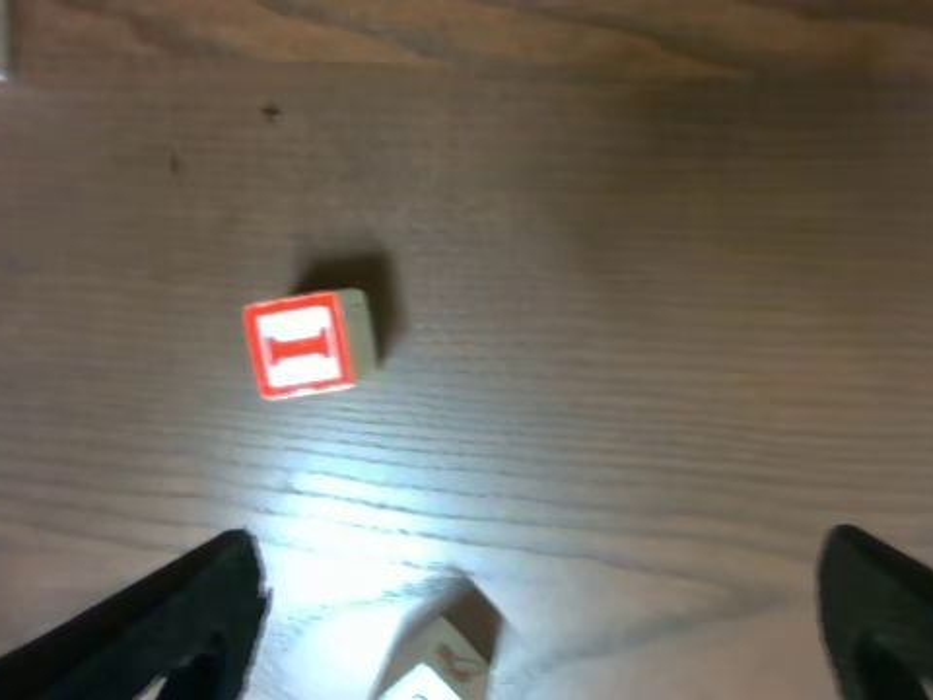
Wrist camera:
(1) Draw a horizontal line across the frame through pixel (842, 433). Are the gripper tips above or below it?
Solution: below
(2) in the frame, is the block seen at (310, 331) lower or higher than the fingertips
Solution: higher
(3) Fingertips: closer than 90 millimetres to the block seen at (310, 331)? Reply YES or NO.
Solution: NO
